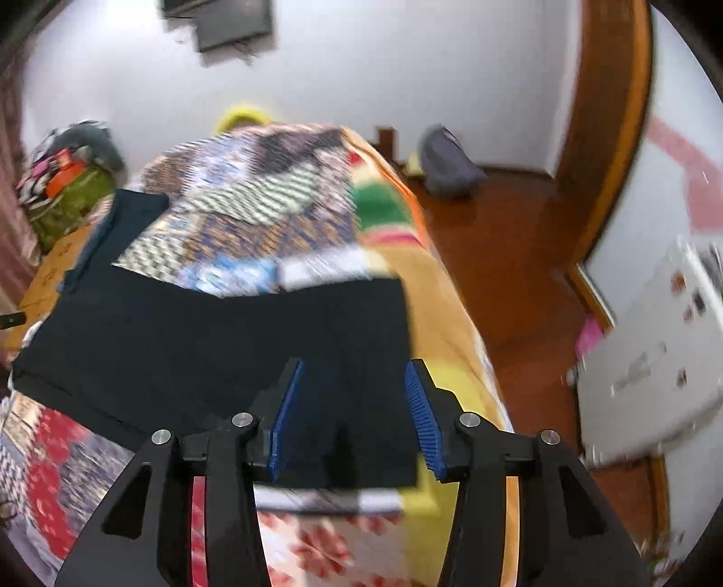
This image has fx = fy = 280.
Query: So how far away from us is pixel [283, 115] in this picture, in meters? Format: JSON
Result: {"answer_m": 1.3}
Query: Please tell me the depth of pixel [163, 324] as seen from the camera. In meters, please. Format: JSON
Result: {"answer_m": 0.3}
Query: pixel [540, 168] or pixel [485, 230] nearer to camera
Format: JSON
Result: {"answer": "pixel [485, 230]"}
Query: So how far away from us is pixel [245, 191] in this picture, in meters? Format: JSON
Result: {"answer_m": 0.6}
Query: Depth of pixel [404, 155] from the viewer, in meters? Format: JSON
Result: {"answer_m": 1.6}
Query: Less than 0.17 m from the camera: is that where pixel [182, 354] is? Format: JSON
Result: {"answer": false}
Query: Calculate the distance from pixel [485, 230] to pixel [404, 155]. In meters, please. Format: JSON
Result: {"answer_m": 0.7}
